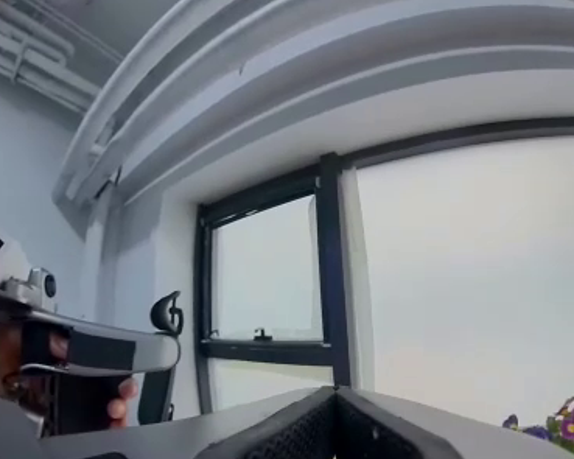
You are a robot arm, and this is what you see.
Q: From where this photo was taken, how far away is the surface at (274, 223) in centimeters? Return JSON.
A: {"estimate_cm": 125.6}
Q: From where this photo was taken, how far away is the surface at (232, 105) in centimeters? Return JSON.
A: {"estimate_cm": 110.6}
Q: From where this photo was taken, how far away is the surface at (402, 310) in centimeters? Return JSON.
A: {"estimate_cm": 80.1}
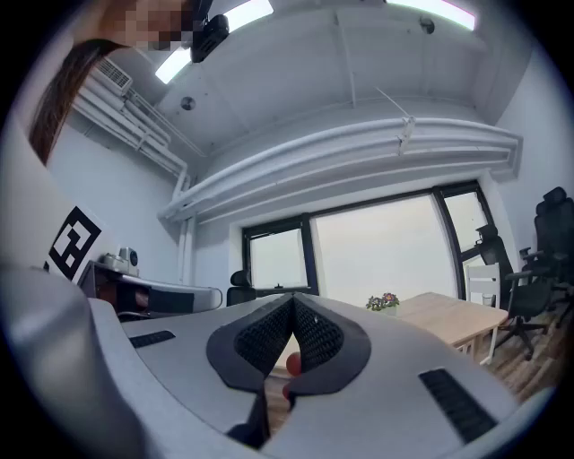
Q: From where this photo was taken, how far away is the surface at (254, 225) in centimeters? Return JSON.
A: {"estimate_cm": 182.7}
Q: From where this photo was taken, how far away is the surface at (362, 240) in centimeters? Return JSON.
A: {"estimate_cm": 139.0}
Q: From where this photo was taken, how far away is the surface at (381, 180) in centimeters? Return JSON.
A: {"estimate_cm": 115.7}
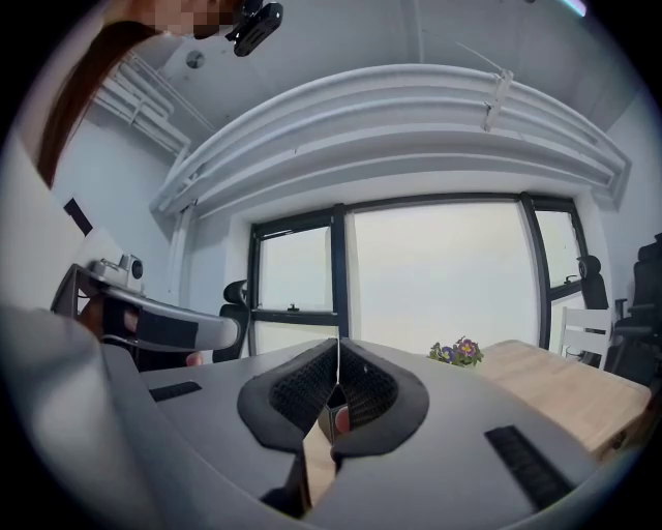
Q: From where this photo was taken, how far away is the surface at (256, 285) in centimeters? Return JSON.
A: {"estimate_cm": 136.8}
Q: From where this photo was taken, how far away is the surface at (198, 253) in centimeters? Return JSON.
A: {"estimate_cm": 133.3}
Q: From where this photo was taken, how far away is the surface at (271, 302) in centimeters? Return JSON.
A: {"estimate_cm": 135.6}
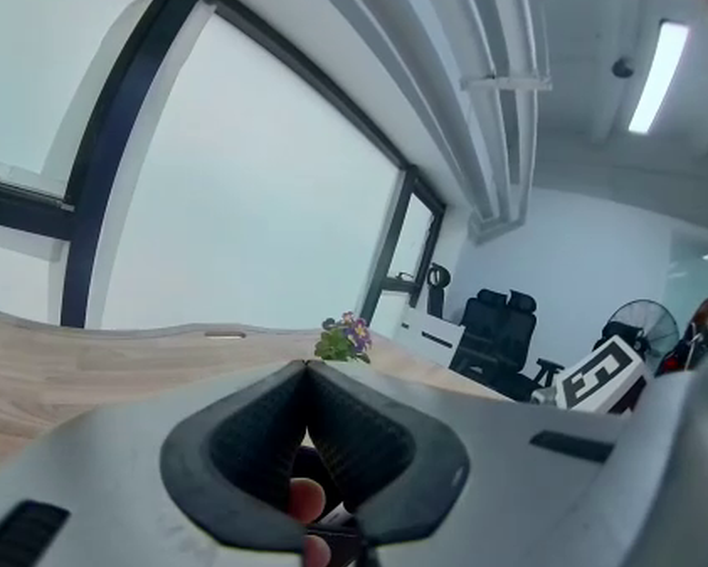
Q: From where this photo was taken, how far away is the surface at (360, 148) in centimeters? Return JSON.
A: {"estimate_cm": 131.9}
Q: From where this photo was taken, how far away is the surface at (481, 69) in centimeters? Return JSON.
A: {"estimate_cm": 86.6}
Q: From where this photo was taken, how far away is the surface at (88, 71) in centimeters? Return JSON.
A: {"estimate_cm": 29.3}
